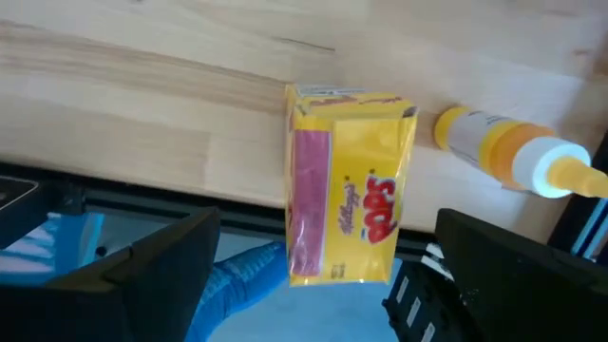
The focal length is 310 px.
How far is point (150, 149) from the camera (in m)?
0.221
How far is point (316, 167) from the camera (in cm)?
10.1
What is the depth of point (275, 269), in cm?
98.2
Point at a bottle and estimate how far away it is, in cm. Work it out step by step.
Location: (514, 148)
Edge pixels: (514, 187), (531, 124)
Size in pixels = sqrt((531 - 514)**2 + (187 - 124)**2) = 65 px
Real size ~ 3.4 cm
Distance = focal length * real size / size in pixels = 310 * 3.4 / 65 = 16.2 cm
